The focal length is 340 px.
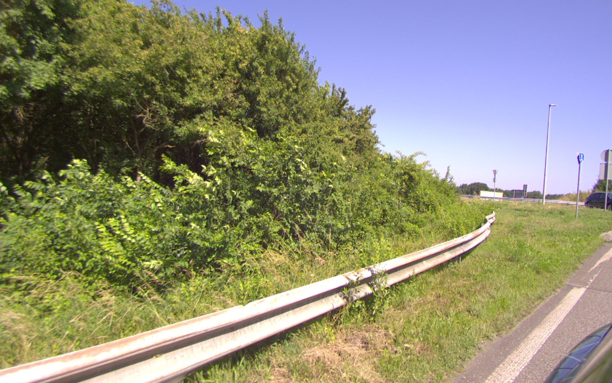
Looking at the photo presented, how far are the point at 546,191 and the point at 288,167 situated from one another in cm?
2928

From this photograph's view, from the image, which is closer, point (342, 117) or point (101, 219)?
point (101, 219)

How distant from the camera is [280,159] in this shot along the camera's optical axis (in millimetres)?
6988

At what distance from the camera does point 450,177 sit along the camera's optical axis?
2248 cm

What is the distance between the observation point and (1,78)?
7639 mm

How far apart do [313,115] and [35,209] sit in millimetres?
10216

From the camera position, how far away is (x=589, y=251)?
796 cm

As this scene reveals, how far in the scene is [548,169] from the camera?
2830 cm

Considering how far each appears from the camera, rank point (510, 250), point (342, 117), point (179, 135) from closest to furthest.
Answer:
point (510, 250), point (179, 135), point (342, 117)

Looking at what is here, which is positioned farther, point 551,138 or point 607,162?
point 551,138

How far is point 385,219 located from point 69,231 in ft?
35.7

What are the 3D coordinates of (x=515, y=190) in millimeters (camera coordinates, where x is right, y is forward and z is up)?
(25930, 42643, 90)

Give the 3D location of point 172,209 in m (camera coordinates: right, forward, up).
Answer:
(-2.33, 5.95, -0.30)

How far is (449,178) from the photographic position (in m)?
23.8

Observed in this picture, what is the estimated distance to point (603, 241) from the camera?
30.9ft

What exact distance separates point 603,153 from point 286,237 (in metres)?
23.7

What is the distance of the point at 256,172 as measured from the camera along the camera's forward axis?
6.99 meters

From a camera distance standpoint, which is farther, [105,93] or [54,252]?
[105,93]

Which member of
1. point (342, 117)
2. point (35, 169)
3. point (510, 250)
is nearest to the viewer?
point (510, 250)

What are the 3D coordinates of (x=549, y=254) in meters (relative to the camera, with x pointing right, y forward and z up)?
(5.19, 7.37, -1.28)

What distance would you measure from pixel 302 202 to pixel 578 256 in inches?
229

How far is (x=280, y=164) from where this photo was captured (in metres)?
7.03

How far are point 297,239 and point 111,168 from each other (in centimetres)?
481
